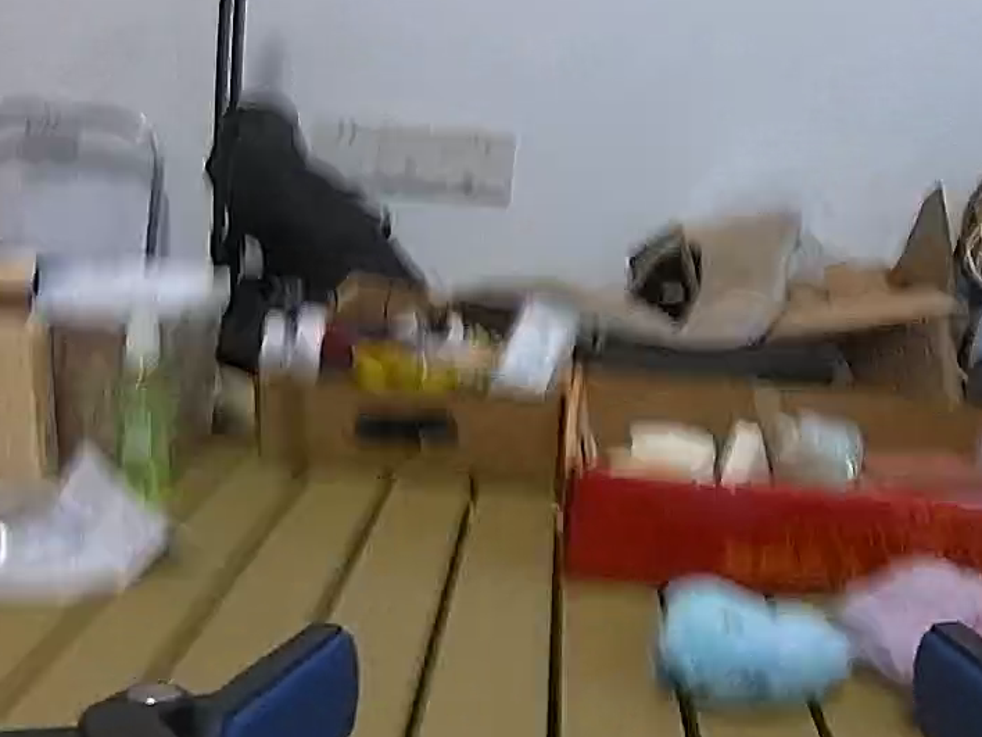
Drag the lilac towel at (889,612) horizontally toward the nearest side edge of the frame. Which of its sides is at the front, right or left? Return JSON.
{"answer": "right"}
Would the blue plush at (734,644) mostly fit inside a crop of the image's left half? Return JSON.
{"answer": "no"}
